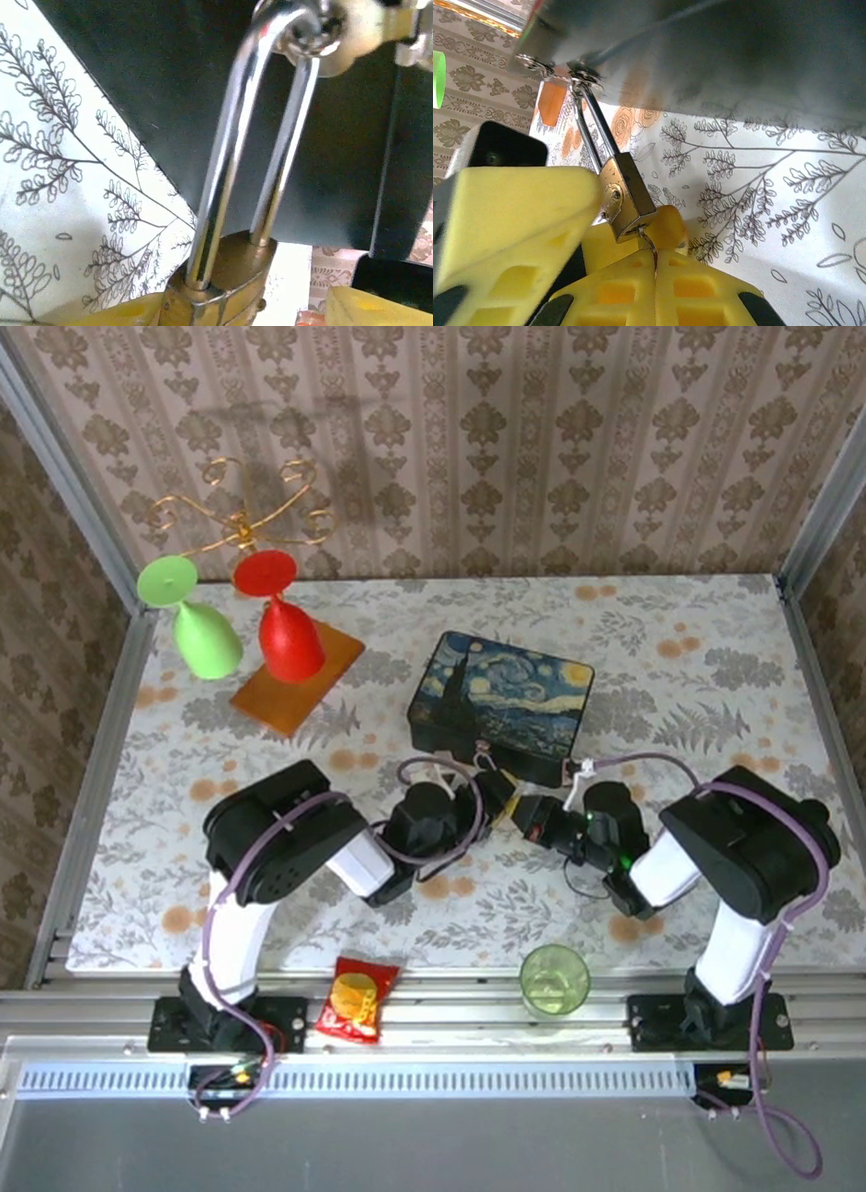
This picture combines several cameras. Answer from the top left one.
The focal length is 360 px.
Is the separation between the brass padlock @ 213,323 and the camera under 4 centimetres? No
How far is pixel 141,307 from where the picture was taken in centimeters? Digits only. 8.2
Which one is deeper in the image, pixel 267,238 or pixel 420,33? pixel 267,238
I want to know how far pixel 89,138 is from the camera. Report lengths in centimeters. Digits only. 9.2
